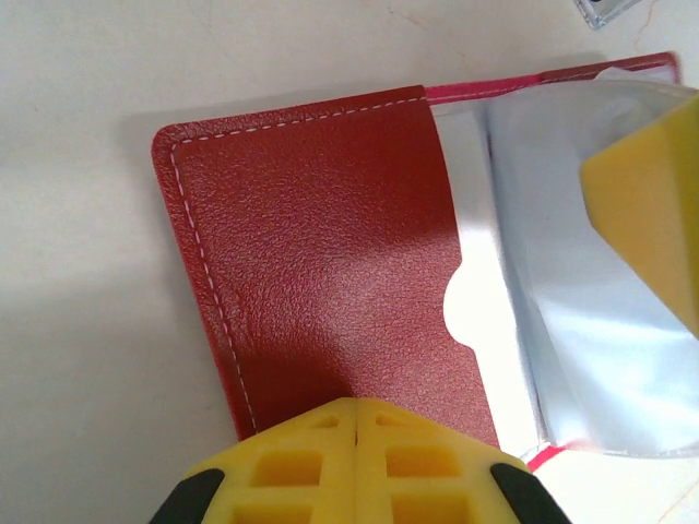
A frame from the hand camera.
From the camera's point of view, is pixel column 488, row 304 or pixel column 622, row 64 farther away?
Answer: Pixel column 622, row 64.
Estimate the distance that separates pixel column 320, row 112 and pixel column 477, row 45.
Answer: 66 mm.
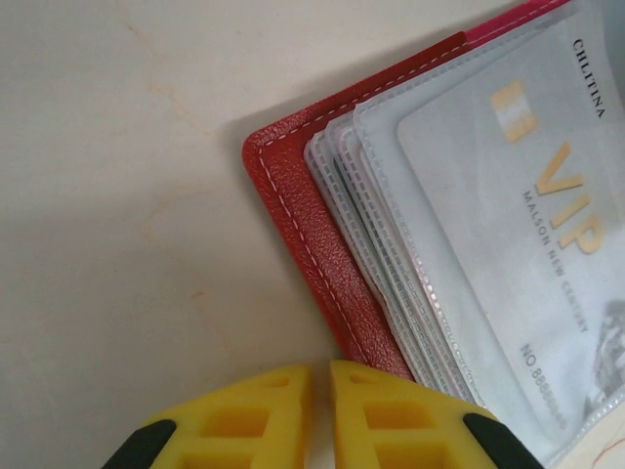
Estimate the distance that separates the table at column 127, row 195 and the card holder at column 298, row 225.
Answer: 33 mm.
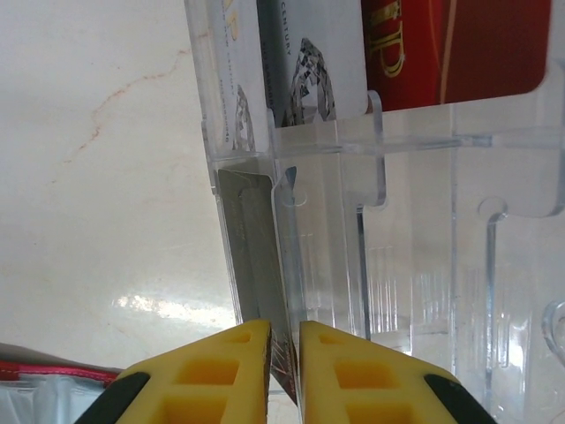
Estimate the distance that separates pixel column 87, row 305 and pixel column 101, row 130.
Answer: 87 mm.
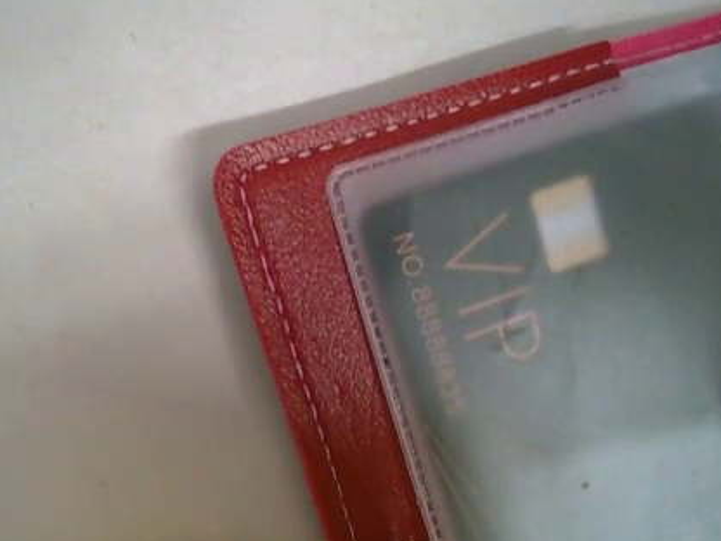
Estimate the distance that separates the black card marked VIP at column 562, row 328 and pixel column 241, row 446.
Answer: 48 mm.
